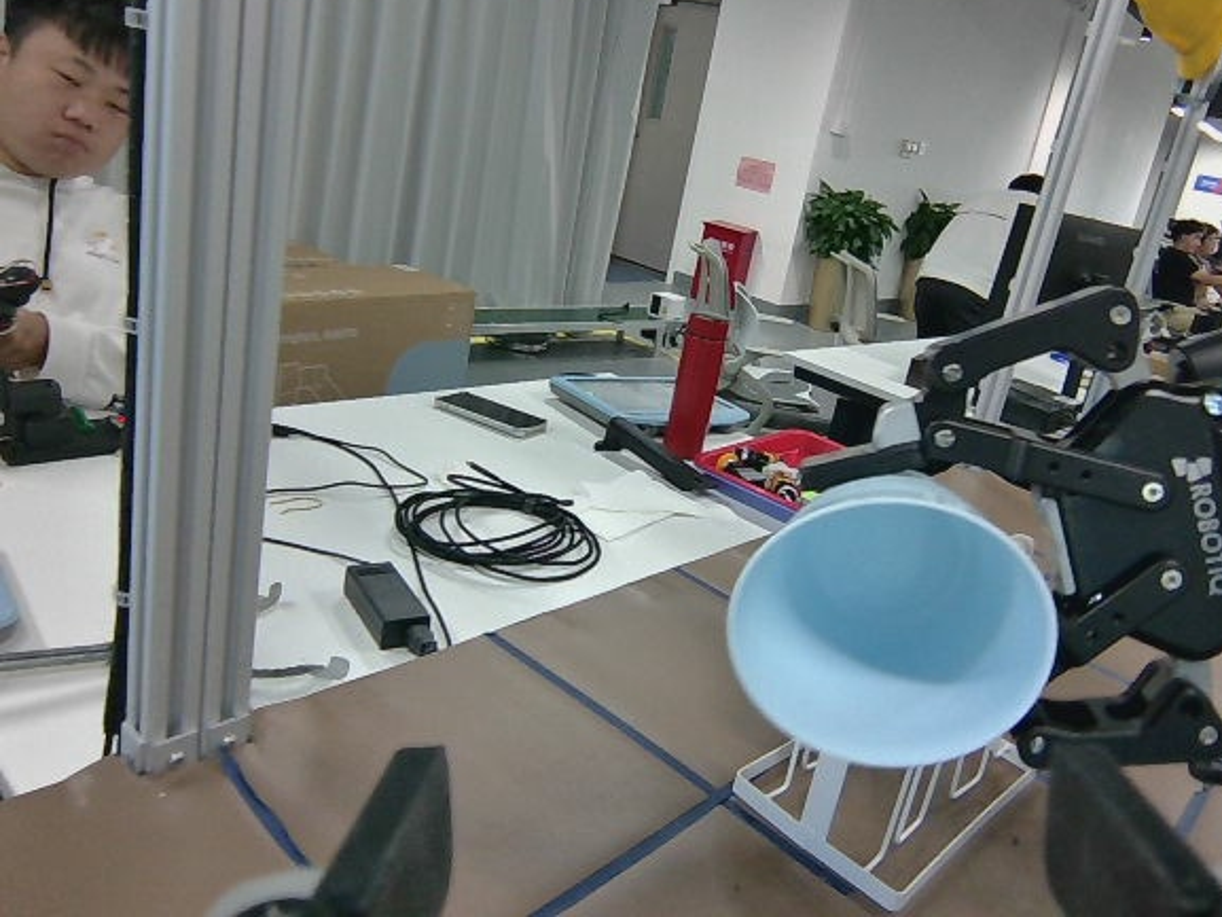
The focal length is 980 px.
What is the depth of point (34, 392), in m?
1.06
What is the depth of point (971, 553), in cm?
26.6
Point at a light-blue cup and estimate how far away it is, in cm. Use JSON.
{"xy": [892, 630], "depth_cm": 28.3}
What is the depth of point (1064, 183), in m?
1.37
